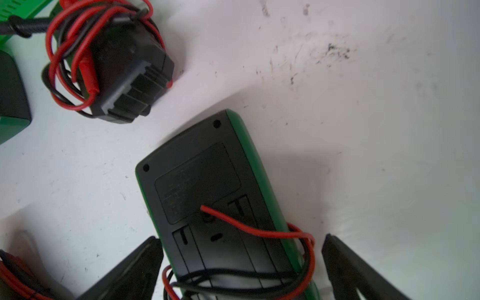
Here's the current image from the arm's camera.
Scanning upward from the bottom edge of the image, which of the small black meter at (124, 72) or the test leads at (286, 235) do you hit first? -> the test leads
If the image is cropped to the columns between its right edge and the small black meter at (124, 72)'s center, is the test leads at (286, 235)'s center inside the crop? -> yes
Would the claim 'the test leads at (286, 235) sits to the left of the small black meter at (124, 72) from the camera's view' be a mistake? -> yes
